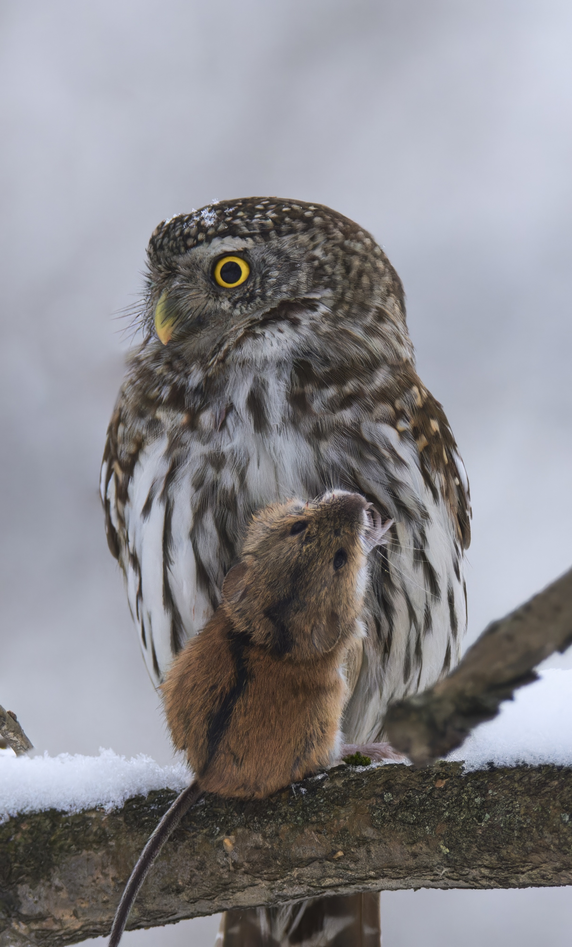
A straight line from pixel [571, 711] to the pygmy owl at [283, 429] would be 3.1 inches long.
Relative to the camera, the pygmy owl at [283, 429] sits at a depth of 8.7 inches.
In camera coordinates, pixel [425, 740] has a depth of 6.0 inches.
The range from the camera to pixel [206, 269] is 9.1 inches.
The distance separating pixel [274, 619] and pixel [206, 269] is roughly 3.3 inches.
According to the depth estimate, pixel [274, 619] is 7.2 inches from the camera.
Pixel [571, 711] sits 7.2 inches from the camera.
